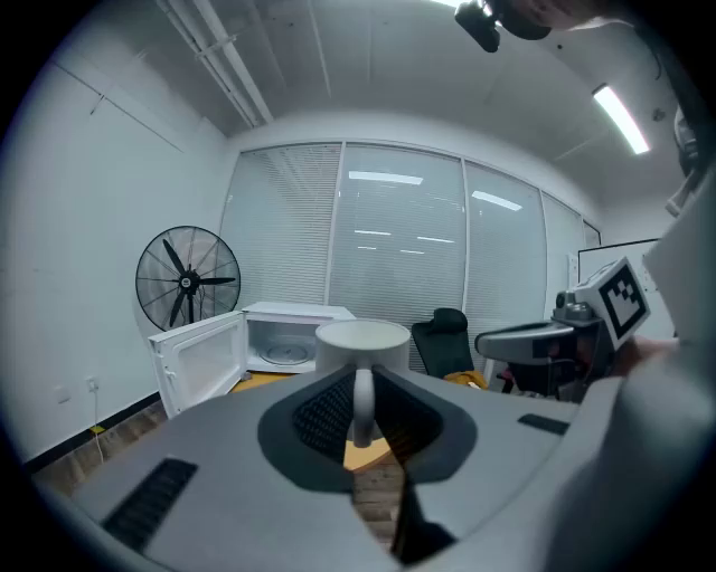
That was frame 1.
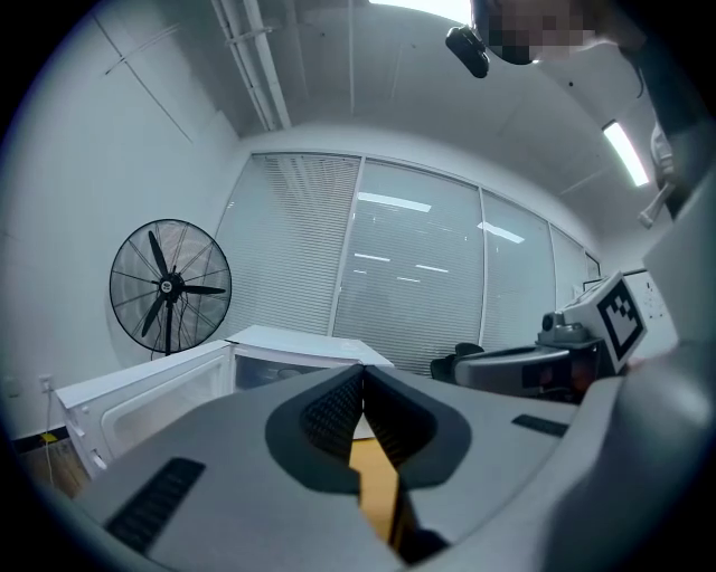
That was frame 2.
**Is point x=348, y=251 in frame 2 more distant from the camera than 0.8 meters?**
yes

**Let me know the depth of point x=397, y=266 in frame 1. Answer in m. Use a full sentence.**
In camera coordinates, point x=397, y=266 in frame 1 has a depth of 1.25 meters.

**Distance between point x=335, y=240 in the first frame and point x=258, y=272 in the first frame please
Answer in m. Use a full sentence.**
Taking depth into account, point x=335, y=240 in the first frame and point x=258, y=272 in the first frame are 0.68 meters apart.

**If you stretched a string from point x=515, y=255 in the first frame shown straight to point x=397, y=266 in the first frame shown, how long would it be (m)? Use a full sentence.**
The distance from point x=515, y=255 in the first frame shown to point x=397, y=266 in the first frame shown is 1.18 meters.

